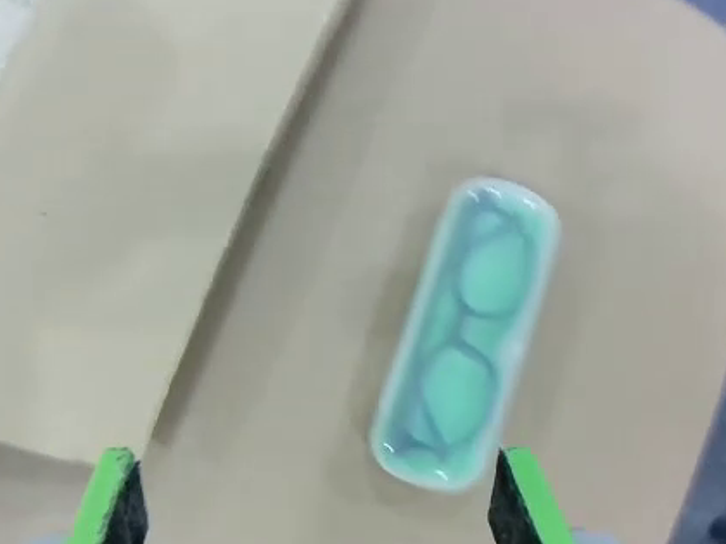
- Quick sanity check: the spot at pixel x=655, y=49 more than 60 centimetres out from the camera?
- no
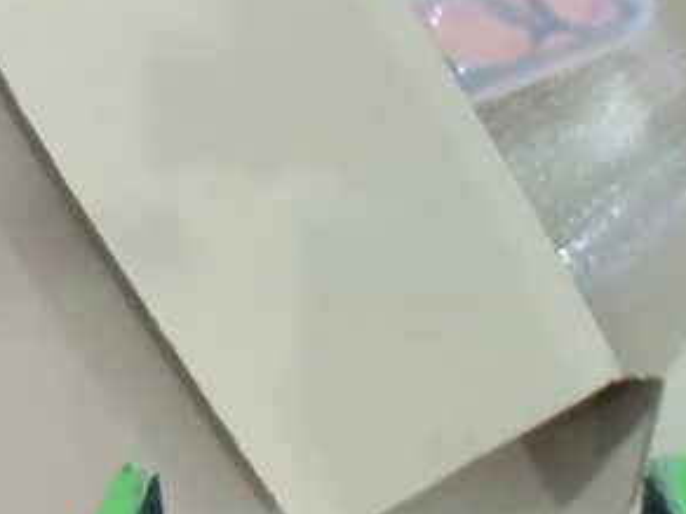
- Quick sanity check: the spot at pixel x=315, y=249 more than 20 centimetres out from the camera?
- yes
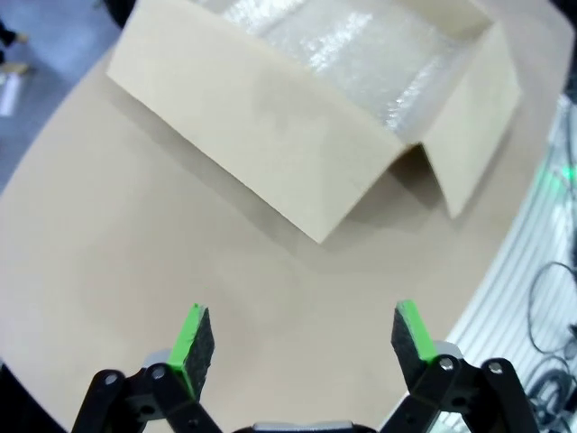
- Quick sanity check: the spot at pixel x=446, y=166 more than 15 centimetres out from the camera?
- yes
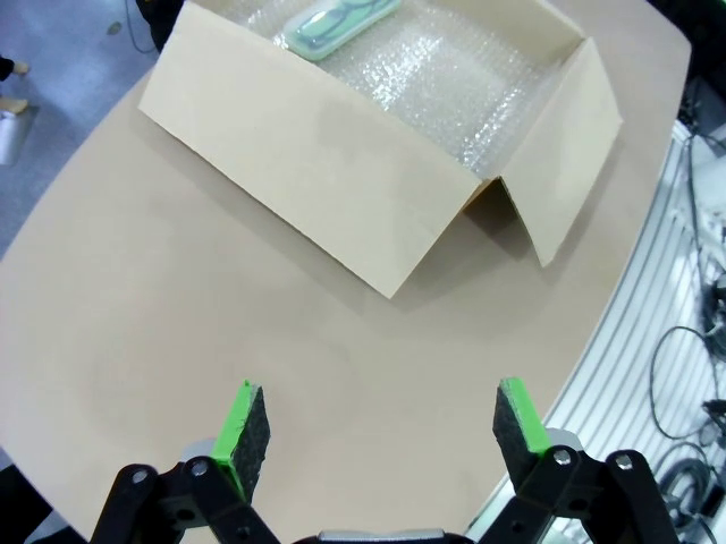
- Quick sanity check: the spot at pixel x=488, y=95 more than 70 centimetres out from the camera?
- no
